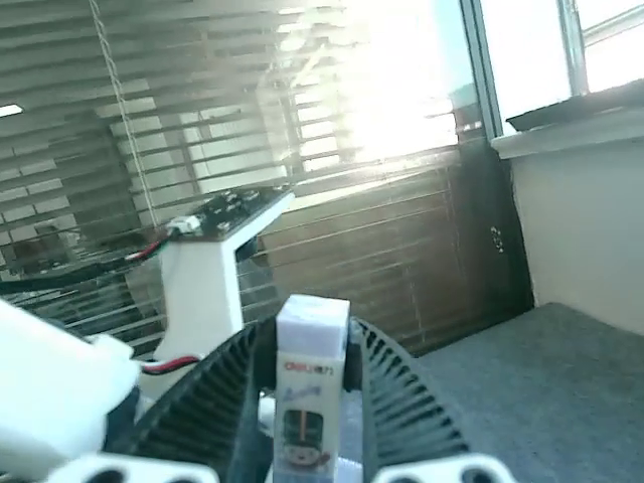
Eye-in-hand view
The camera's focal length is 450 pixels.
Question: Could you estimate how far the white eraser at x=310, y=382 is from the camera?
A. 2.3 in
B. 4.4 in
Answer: B

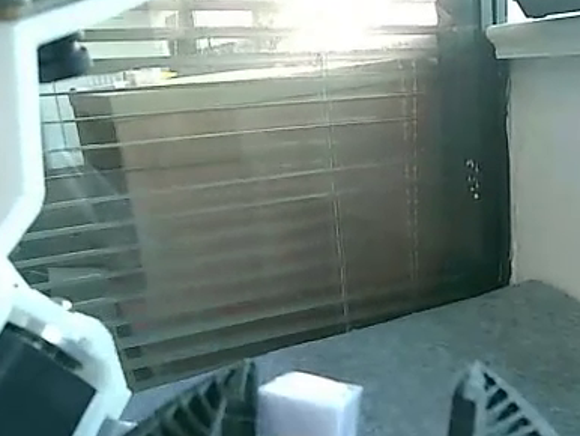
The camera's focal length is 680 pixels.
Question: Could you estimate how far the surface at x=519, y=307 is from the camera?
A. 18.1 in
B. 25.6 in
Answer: B

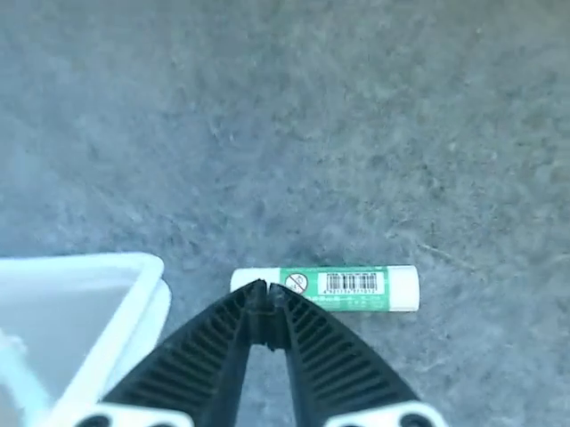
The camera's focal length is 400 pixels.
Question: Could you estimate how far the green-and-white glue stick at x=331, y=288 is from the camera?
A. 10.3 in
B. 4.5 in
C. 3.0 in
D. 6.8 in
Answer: D

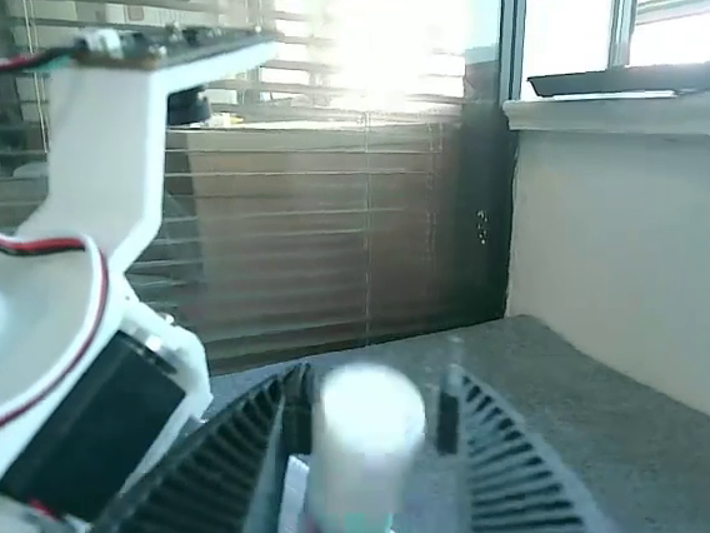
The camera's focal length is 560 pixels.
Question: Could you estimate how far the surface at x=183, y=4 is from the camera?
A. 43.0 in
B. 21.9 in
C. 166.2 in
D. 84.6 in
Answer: B

